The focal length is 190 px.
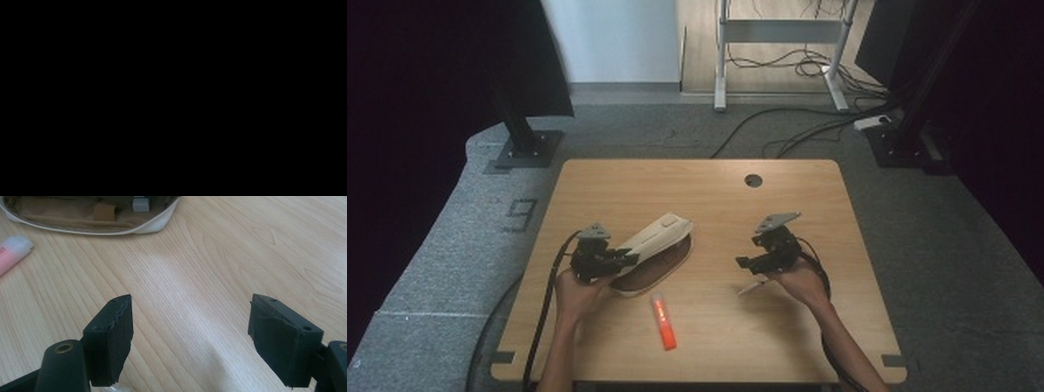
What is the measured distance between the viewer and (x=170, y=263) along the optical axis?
0.643 ft

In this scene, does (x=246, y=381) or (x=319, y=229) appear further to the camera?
(x=319, y=229)

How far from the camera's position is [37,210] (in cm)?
23.7

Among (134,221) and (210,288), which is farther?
(134,221)

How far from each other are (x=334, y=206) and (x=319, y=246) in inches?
2.67

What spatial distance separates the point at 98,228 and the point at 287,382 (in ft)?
0.717

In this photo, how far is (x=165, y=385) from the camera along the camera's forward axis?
0.145 meters

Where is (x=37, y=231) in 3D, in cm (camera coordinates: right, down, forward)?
(-16.2, -7.5, 22.8)

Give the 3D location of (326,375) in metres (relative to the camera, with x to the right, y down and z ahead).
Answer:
(0.051, 0.027, 0.063)

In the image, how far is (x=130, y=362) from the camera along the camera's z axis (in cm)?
15.4

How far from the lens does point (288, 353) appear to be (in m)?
0.072

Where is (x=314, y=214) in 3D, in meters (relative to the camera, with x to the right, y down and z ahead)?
(0.161, -0.091, 0.218)

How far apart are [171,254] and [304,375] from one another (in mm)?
157

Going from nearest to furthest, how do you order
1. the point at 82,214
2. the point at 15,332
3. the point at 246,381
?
the point at 246,381
the point at 15,332
the point at 82,214

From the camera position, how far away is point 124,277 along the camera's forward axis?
0.191 meters

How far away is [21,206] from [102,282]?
0.163 meters

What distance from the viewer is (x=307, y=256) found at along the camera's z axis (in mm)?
192

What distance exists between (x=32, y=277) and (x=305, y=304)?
0.869 ft

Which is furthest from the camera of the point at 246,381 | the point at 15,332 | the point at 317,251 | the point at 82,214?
the point at 82,214

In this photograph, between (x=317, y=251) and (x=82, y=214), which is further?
(x=82, y=214)

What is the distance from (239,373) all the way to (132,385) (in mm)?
82

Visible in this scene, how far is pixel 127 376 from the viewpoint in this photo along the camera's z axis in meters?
0.149

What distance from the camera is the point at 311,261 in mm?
189
